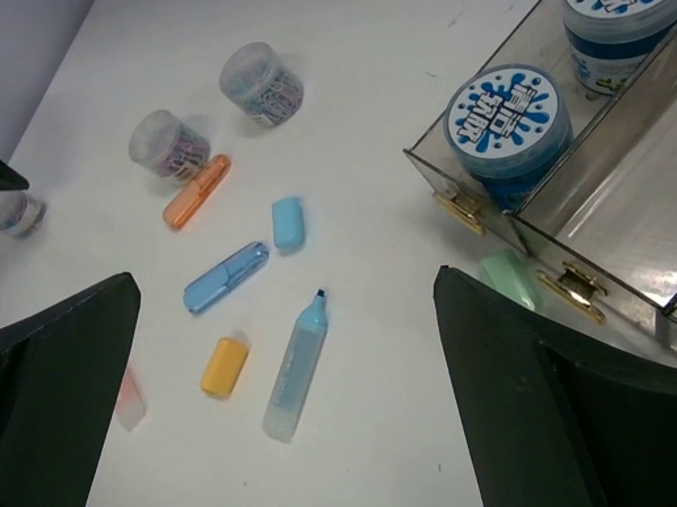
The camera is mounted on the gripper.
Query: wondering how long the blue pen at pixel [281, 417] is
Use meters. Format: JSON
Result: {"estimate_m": 0.105}
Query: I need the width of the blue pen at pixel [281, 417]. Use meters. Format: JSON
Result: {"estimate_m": 0.023}
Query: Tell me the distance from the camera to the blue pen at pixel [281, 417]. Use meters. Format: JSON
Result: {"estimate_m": 0.351}
